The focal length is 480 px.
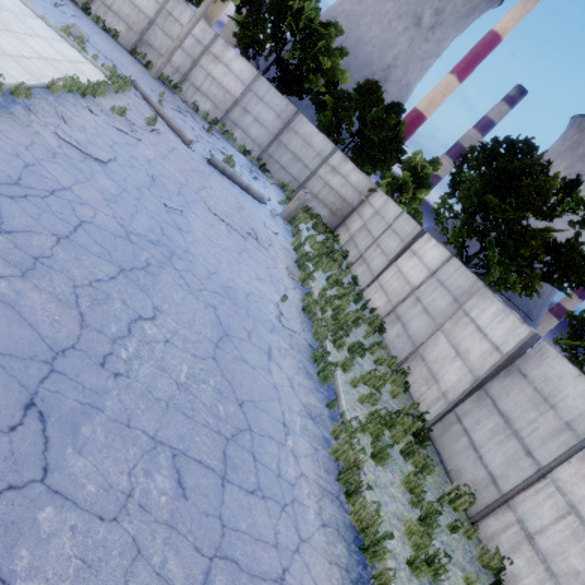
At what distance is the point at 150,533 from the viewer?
441 centimetres

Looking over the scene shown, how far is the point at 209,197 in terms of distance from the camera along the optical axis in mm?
14384

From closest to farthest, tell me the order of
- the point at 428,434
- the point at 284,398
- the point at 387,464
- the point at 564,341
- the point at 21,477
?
the point at 21,477
the point at 284,398
the point at 387,464
the point at 428,434
the point at 564,341

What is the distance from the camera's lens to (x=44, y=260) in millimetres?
6059

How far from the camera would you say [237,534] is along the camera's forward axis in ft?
17.2

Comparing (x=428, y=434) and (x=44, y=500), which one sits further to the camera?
(x=428, y=434)

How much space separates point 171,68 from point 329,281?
16.2m

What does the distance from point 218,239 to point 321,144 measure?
1667cm

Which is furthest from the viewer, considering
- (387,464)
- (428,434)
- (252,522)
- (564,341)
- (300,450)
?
(564,341)

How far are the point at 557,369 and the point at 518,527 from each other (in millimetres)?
3560

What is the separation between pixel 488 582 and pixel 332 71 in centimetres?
3025

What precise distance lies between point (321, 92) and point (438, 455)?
2758cm

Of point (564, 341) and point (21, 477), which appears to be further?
point (564, 341)

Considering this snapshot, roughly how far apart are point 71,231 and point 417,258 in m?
14.7

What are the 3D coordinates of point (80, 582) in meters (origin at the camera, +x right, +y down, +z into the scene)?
(-1.61, 2.18, 3.62)

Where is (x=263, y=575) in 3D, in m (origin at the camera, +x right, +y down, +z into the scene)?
(-0.32, 2.90, 5.11)

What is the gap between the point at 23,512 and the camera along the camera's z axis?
12.0 ft

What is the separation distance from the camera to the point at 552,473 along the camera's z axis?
9.97 m

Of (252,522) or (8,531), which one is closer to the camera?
(8,531)

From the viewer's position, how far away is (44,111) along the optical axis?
31.4 feet

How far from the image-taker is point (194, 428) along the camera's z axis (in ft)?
19.5

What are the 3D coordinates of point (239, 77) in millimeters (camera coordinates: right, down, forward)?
(-2903, -11581, 24980)

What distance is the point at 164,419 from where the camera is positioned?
5648mm
